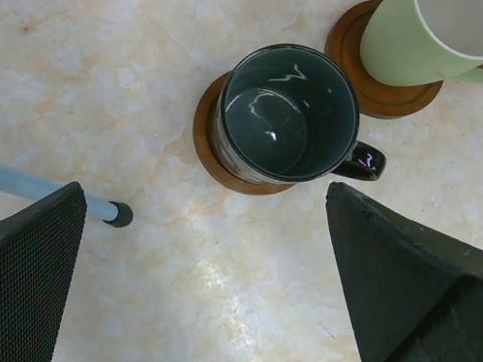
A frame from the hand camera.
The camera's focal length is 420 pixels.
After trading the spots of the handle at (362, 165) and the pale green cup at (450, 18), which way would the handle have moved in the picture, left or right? right
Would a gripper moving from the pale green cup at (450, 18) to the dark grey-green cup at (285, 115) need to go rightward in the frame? no
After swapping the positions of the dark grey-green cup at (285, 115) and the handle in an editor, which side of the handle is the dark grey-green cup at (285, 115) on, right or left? right
